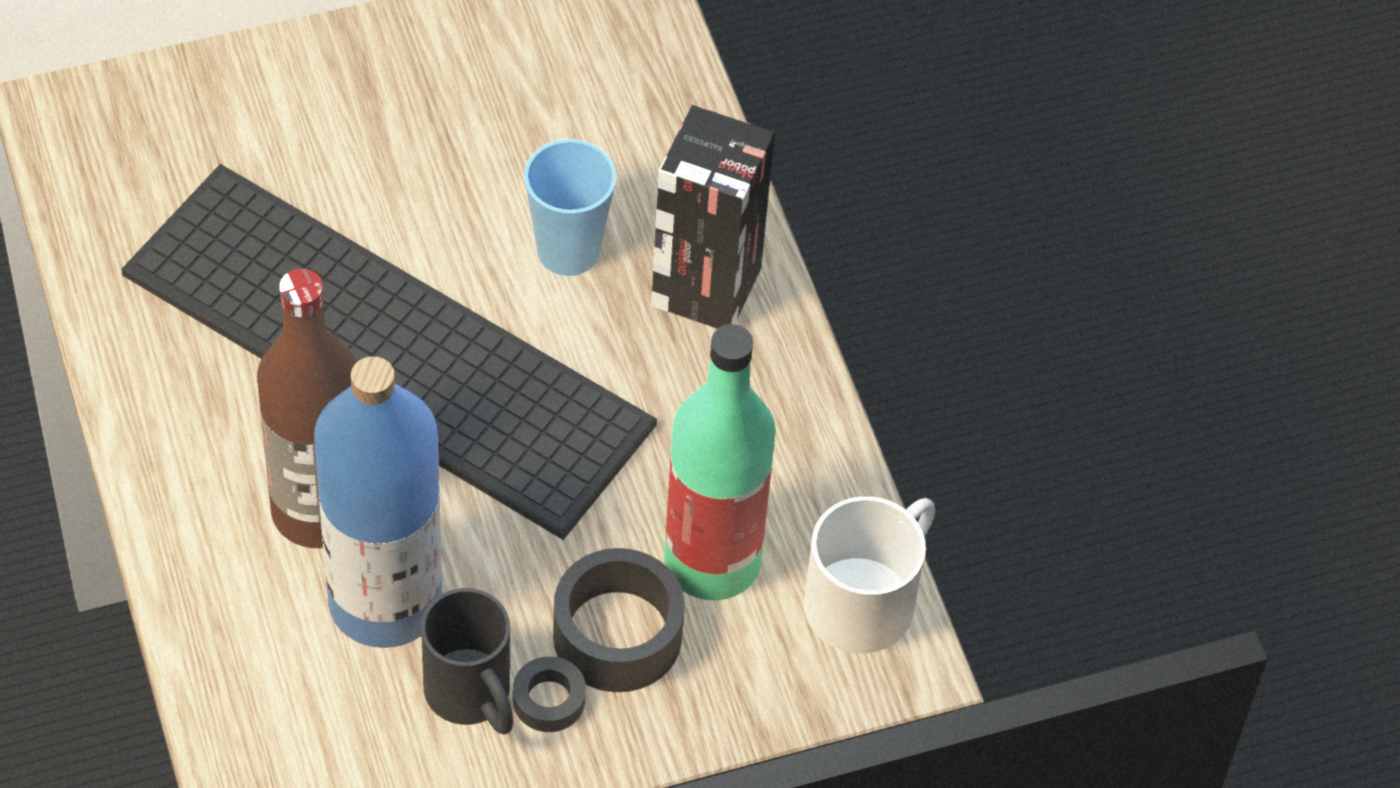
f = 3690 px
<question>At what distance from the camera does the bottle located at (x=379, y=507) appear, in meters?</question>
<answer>It's about 2.64 m away.</answer>
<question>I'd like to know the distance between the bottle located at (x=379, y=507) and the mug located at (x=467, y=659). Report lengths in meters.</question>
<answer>Close to 0.21 m.</answer>
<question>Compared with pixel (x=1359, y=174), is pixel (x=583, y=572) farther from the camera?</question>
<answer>No.</answer>
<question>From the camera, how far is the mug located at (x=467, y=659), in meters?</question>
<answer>The mug located at (x=467, y=659) sits about 2.80 m away.</answer>
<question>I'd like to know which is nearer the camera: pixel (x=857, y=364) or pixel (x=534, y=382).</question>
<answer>Pixel (x=534, y=382) is the nearer one.</answer>
